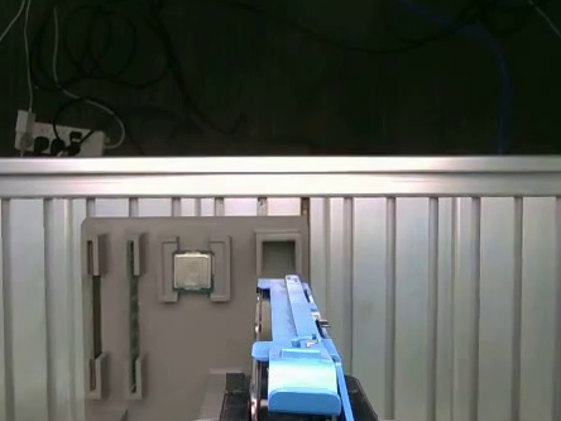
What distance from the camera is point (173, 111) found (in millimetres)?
1289

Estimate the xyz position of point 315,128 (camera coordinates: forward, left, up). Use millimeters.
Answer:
(1304, -90, 214)

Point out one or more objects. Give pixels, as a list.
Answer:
- disk [263, 317]

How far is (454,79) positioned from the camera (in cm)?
131.2

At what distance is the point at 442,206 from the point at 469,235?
0.037m

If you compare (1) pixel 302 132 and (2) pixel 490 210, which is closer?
(2) pixel 490 210

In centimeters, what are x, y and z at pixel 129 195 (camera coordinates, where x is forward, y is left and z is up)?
(46.0, 14.0, 1.4)

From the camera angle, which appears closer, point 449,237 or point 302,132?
point 449,237

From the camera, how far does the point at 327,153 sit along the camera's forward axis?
4.295 ft

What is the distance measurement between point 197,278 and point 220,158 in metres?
0.112

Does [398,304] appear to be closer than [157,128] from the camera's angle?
Yes

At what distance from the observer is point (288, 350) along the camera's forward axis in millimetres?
135

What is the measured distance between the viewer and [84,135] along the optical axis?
1.264 m

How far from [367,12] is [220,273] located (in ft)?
3.472

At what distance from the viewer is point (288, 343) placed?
15.1 centimetres

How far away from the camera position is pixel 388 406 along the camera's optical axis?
477 millimetres

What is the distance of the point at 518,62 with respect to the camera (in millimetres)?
1314

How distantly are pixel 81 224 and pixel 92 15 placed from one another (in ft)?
3.351
